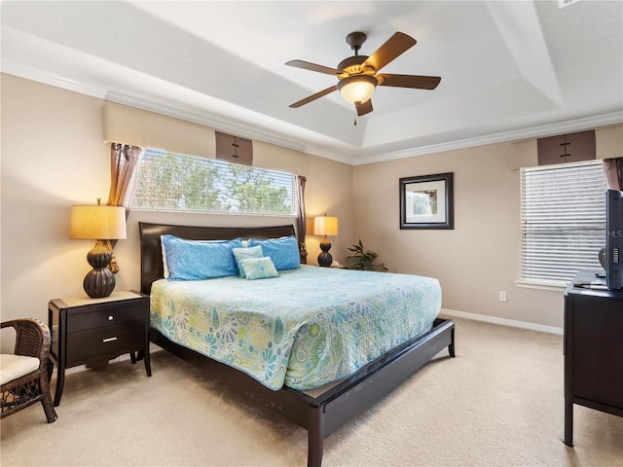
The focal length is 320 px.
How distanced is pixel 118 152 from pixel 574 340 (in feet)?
12.5

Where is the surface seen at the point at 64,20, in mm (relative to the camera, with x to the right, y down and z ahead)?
(-1689, -1456, 2217)

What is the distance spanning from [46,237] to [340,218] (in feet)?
13.1

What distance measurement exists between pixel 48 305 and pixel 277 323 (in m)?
2.15

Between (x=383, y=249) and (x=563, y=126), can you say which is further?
(x=383, y=249)

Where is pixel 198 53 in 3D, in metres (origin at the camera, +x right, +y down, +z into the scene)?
(-0.95, -1.52, 2.72)

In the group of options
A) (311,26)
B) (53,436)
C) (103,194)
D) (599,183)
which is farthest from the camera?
(599,183)

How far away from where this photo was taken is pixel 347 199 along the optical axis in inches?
227

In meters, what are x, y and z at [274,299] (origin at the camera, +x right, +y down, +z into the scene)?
(-0.26, 0.45, 2.23)

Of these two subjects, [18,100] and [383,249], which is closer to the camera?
[18,100]

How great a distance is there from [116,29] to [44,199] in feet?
4.85

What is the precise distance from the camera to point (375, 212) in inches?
220

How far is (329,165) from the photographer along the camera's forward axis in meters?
5.43

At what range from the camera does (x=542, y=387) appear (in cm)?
255

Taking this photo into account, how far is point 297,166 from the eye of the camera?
4750 mm

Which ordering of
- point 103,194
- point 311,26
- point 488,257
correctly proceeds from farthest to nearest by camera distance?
1. point 488,257
2. point 103,194
3. point 311,26

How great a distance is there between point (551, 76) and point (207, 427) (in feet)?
13.1

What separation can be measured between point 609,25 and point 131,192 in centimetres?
408

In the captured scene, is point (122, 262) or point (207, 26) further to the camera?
point (122, 262)

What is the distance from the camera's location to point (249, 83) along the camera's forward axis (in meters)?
3.20

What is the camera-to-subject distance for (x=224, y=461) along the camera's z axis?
174cm

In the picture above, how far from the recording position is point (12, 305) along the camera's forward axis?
8.29ft

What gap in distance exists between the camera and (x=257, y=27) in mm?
2492
